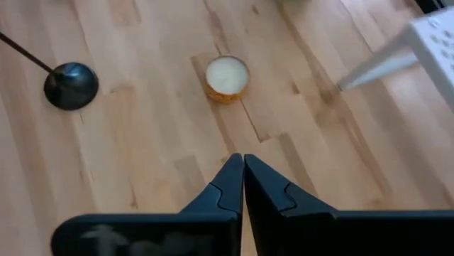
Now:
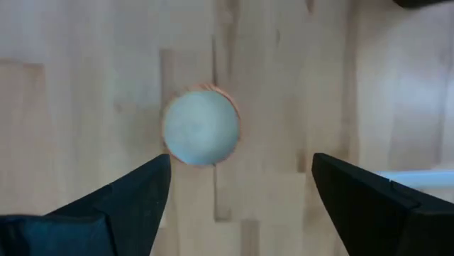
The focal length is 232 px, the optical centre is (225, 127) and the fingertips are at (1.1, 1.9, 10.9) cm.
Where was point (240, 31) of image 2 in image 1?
[227, 35]
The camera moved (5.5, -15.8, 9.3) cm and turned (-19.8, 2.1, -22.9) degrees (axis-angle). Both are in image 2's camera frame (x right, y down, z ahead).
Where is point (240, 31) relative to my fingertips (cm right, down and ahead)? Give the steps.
Same point in image 1: (227, 35)
Lens distortion: small
Corrected for the turn = (227, 35) rotated by (19.8, -2.1, 22.9) degrees = (280, -66)
Shift in y = -66 - 31 = -97 px
Pixels from centre = -66 - 127 = -193 px
Depth = (focal length * move down - pixels from centre * move ahead) / shift = (232 * (-15.8) - (-193) * 9.3) / (-97) = (-3665.6 - (-1794.9)) / (-97) = -1870.7 / (-97) = 19.3 cm
Right of the camera = (x - centre x) * depth / focal length = (240 - 225) * 19.3 / 232 = 1.2 cm
Down from the camera = (y - centre y) * depth / focal length = (31 - 127) * 19.3 / 232 = -8.0 cm
From the fingertips = (right, down, depth) - fingertips = (1.2, -8.0, 19.3) - (1.1, 1.9, 10.9) = (0.1, -9.9, 8.4) cm
Would the fingertips close on that exact spot? no
